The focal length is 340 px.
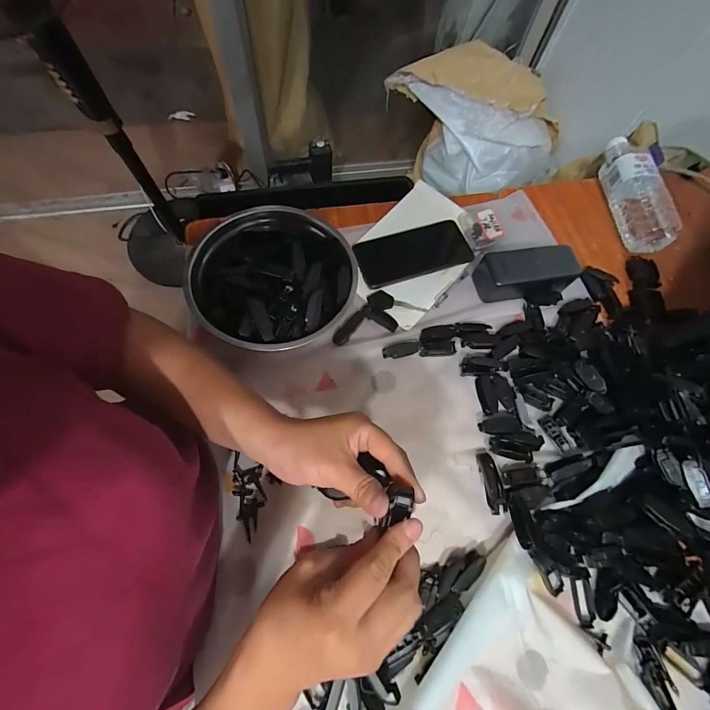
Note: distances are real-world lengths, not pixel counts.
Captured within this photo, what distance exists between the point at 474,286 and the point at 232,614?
0.480 meters

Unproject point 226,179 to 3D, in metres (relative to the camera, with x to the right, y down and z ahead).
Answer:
(-0.452, -0.618, 1.210)

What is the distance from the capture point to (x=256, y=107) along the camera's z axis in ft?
3.993

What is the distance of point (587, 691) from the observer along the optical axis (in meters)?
0.324

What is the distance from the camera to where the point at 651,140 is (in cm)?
63.3

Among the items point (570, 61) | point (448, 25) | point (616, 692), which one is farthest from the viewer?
point (448, 25)

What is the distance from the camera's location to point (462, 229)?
1.699ft

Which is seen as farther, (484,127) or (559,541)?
(484,127)

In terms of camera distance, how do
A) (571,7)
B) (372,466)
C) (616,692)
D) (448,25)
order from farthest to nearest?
(448,25)
(571,7)
(616,692)
(372,466)

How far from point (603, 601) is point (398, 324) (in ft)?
1.225

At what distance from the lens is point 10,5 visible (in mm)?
520

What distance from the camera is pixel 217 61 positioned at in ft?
3.727

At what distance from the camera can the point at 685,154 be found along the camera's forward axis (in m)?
0.686

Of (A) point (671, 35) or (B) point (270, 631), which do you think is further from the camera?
(A) point (671, 35)

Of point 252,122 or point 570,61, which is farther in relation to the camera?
point 252,122

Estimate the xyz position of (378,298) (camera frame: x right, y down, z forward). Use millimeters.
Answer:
(33, -78, 477)

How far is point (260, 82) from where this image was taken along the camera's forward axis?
3.813 feet

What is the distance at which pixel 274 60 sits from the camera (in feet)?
3.552

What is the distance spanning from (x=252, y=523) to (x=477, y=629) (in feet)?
0.806

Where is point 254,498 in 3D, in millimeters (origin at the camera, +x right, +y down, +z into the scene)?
(-110, 158, 379)

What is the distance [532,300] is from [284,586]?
458 millimetres

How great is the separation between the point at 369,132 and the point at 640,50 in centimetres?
75.3

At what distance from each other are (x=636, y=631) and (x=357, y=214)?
605mm
